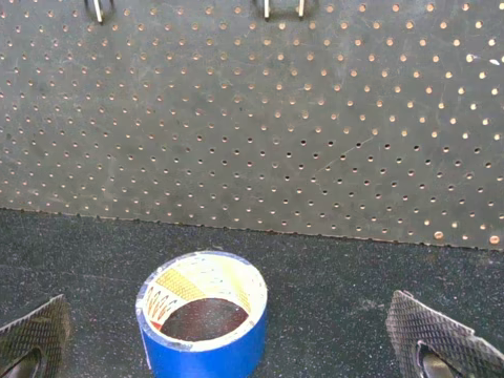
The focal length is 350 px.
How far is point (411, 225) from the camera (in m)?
0.346
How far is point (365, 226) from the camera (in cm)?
35.6
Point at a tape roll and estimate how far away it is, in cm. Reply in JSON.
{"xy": [208, 277], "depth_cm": 27.5}
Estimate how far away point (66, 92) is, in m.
0.355
